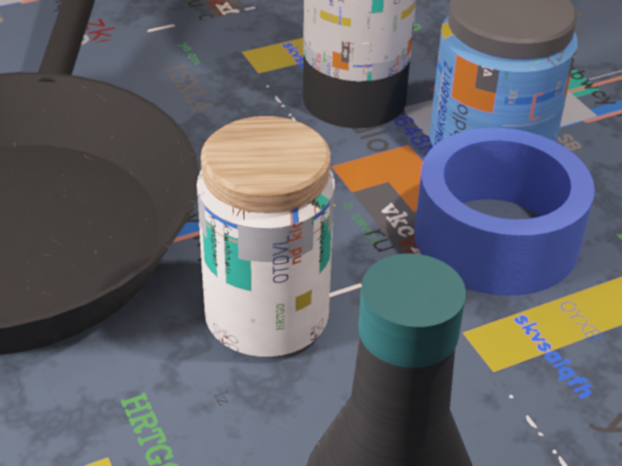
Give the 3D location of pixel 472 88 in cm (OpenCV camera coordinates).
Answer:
(10.2, -9.1, 67.7)

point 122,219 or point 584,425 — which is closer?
point 584,425

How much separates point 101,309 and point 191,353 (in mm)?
55

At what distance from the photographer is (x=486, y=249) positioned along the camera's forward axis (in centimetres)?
61.7

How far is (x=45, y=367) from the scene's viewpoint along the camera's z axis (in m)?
0.589

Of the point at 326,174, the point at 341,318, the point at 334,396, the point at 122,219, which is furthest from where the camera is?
the point at 122,219

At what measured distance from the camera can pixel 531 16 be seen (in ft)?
2.197

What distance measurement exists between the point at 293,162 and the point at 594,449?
21.4 cm

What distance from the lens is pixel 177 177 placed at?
66.9cm

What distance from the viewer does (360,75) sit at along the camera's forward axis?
0.731 m

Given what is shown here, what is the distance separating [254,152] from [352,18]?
0.653 feet

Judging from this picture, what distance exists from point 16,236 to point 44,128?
99 millimetres

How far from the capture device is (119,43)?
0.839 m

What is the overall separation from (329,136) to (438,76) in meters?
0.092

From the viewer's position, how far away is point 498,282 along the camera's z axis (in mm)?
631

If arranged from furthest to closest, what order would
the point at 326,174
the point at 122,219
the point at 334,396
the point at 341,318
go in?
the point at 122,219
the point at 341,318
the point at 334,396
the point at 326,174

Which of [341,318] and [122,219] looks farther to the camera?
[122,219]

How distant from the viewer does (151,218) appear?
67.7 centimetres

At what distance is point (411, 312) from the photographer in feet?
0.995

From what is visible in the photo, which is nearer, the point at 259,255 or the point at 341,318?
the point at 259,255

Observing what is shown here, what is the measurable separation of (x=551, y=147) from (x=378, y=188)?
115 mm

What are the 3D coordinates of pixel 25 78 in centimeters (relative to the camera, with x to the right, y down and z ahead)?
(-19.1, -10.4, 72.3)

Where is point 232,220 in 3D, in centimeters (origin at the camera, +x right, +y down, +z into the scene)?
(-3.8, -0.6, 53.1)
